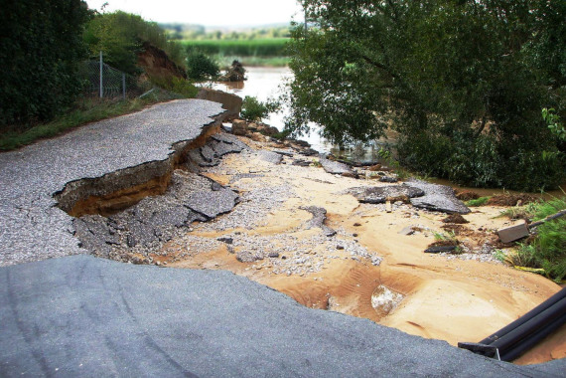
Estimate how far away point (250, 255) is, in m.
6.355
